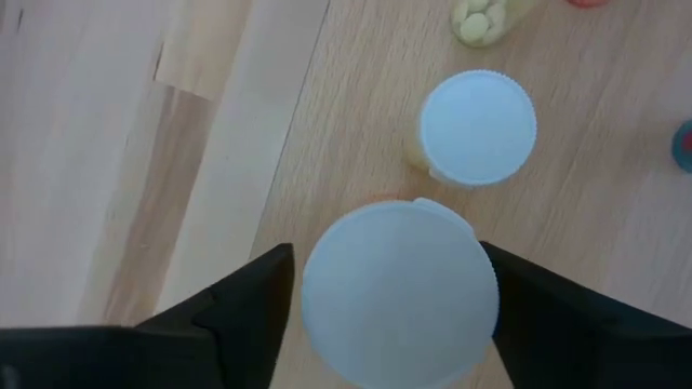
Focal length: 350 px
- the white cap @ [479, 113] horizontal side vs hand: right
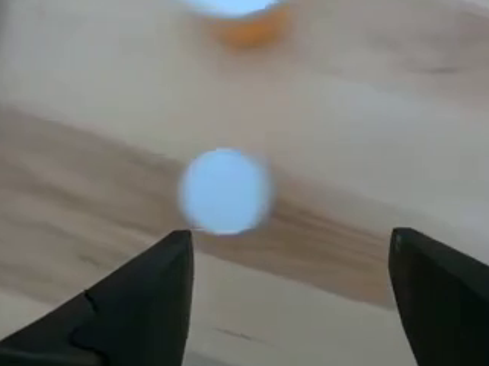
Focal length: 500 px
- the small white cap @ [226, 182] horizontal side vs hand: left
